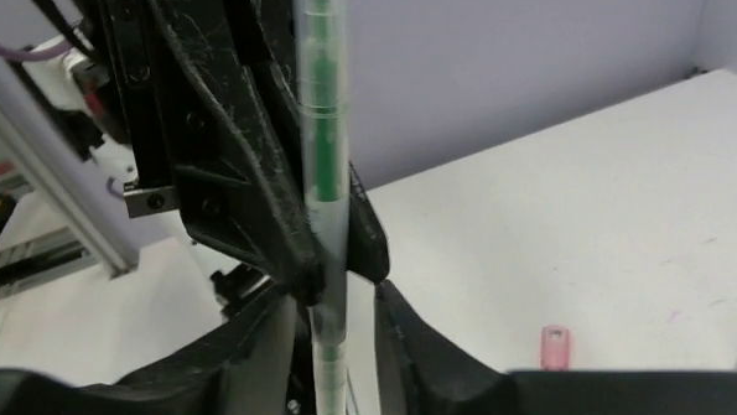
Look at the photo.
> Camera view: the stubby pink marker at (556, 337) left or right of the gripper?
right
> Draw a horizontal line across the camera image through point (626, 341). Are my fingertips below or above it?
above
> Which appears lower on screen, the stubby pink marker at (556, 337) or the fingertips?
the stubby pink marker at (556, 337)
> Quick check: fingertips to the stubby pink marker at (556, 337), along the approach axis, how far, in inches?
5.9
